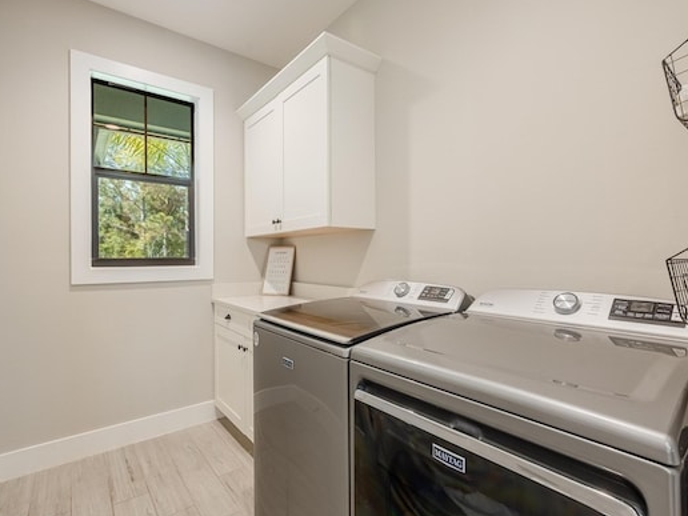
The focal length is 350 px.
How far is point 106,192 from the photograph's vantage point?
2.38m

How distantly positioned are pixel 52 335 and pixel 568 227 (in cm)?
269

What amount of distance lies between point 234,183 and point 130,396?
5.27 feet

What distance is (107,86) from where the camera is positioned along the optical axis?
7.91 feet

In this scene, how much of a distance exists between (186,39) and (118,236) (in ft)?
4.76

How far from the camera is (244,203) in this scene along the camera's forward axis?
2.81 metres

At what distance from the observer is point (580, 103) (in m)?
1.10

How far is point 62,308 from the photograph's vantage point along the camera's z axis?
219 centimetres

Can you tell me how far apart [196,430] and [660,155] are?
2883mm

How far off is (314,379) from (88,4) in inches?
105

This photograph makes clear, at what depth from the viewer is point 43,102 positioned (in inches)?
84.1

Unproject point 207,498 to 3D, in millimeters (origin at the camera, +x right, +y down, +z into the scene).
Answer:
(-672, 1199, 1809)

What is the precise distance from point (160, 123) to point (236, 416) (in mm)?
2064

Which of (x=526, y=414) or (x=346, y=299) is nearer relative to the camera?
(x=526, y=414)

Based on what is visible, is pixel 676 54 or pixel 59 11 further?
pixel 59 11

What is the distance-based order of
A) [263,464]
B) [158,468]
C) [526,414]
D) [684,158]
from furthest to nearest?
[158,468] → [263,464] → [684,158] → [526,414]

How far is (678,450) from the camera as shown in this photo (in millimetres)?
418

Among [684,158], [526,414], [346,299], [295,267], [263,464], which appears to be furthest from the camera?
[295,267]

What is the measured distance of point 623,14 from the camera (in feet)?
3.32

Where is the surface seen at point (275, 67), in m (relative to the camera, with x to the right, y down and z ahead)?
(-0.55, -1.56, 2.93)

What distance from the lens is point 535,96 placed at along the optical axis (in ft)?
4.01

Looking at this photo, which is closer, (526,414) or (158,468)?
(526,414)

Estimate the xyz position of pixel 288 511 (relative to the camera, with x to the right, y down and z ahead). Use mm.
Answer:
(-183, 865, 1215)
